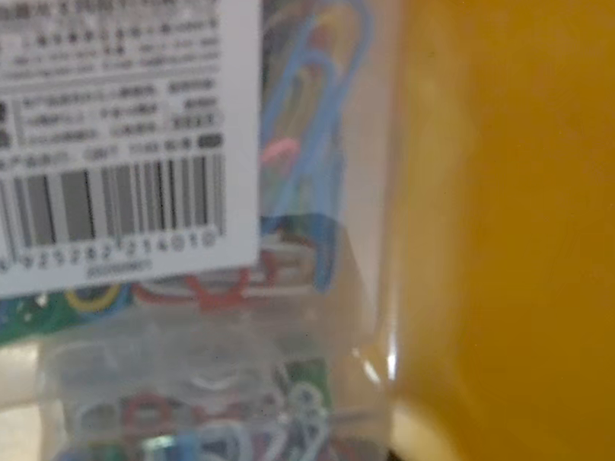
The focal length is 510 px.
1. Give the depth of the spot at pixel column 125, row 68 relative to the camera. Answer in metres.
0.046 m.
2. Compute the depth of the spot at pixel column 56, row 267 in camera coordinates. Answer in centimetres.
5.2 cm.
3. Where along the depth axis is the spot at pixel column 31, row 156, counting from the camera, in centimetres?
4.6 cm.
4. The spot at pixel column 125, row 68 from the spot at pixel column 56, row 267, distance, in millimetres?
23 mm.
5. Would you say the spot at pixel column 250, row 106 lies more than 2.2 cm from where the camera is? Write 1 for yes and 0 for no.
1
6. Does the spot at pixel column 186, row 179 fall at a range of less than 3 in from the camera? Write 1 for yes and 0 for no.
1
